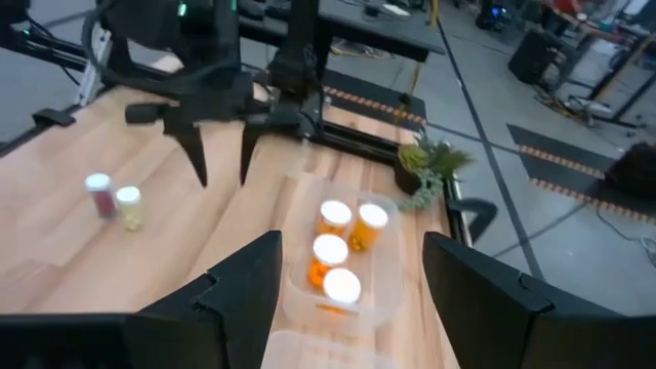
Depth-wise, the surface at (x=452, y=112) exceeds the surface at (x=125, y=232) by 2.64 m.
The surface at (x=449, y=116) lies at roughly 3.00 m from the camera.
The camera's distance to the surface at (x=602, y=148) is greater than its distance to the surface at (x=417, y=159) by 2.68 m.
Comparing how far the surface at (x=601, y=248) and the surface at (x=161, y=113) are from the camera, the nearer is the surface at (x=161, y=113).
